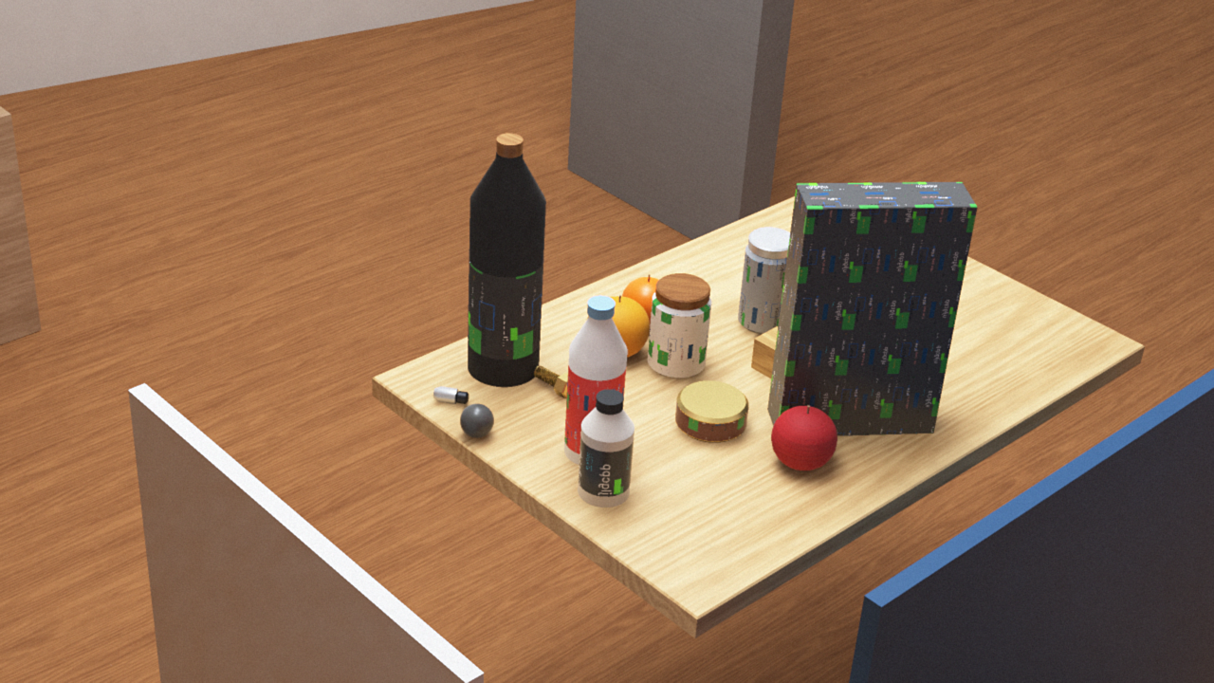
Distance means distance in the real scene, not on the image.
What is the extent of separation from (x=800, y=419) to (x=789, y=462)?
0.167 feet

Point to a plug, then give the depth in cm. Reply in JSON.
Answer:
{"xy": [450, 396], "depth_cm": 209.8}

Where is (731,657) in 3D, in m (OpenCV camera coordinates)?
(0.192, 0.488, 2.739)

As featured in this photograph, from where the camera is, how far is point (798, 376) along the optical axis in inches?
80.40

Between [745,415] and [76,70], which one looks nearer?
[745,415]

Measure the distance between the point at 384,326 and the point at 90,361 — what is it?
0.555 metres

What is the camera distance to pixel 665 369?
7.120 feet

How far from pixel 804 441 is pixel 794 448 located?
1.4cm

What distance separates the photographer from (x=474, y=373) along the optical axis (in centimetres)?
215.2

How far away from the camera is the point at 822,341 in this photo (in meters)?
2.020

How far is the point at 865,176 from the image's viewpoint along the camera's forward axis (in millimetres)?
4114

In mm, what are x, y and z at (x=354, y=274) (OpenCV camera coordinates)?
(-516, -136, 3625)

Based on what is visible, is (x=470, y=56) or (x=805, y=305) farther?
(x=470, y=56)

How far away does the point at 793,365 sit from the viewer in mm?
2033

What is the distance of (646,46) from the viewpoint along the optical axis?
371.4 centimetres

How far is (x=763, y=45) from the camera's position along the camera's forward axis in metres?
3.484

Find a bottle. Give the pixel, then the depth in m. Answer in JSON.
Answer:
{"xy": [606, 452], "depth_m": 1.919}

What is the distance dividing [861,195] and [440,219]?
1.992 m
